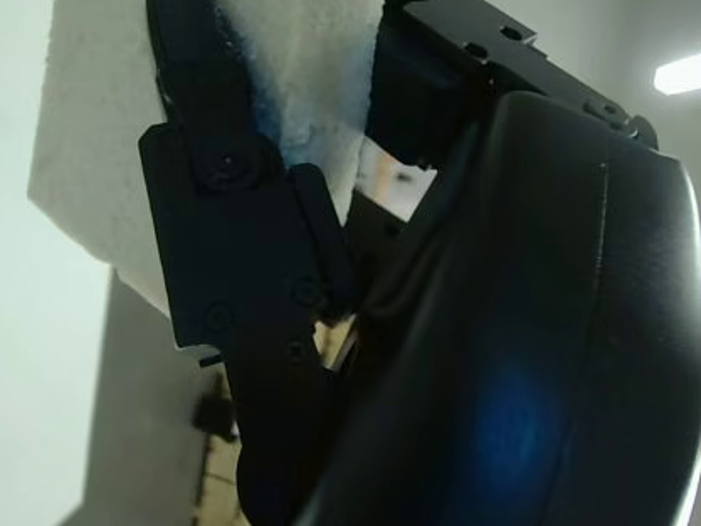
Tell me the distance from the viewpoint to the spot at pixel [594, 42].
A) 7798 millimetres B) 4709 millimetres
B
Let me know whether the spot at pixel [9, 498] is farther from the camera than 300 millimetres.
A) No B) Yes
B
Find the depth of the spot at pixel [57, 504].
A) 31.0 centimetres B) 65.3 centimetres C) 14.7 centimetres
B
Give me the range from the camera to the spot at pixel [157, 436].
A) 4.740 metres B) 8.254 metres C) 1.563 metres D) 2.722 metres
D
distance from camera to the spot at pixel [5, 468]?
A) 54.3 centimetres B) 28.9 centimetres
A
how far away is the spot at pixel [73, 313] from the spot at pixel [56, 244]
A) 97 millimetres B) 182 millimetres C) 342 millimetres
A
